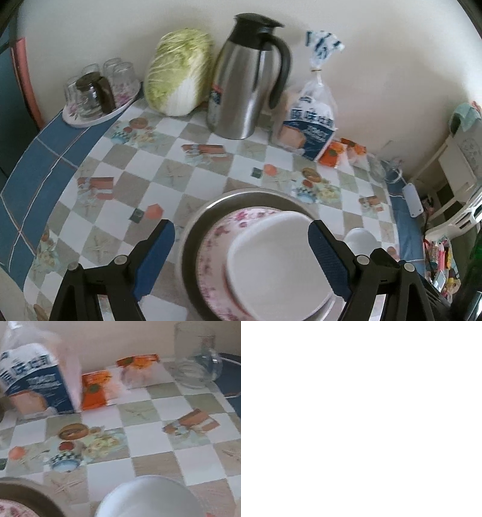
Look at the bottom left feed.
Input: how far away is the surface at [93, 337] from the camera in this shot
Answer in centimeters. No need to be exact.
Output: Roughly 47 centimeters.
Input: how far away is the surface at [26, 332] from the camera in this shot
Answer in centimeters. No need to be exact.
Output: Roughly 33 centimeters.
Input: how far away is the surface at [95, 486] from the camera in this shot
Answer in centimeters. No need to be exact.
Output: Roughly 29 centimeters.
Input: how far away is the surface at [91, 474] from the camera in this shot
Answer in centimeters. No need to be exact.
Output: Roughly 30 centimeters.
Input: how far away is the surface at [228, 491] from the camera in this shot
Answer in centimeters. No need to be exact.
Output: Roughly 27 centimeters.
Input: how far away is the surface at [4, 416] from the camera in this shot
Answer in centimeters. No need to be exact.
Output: Roughly 43 centimeters.
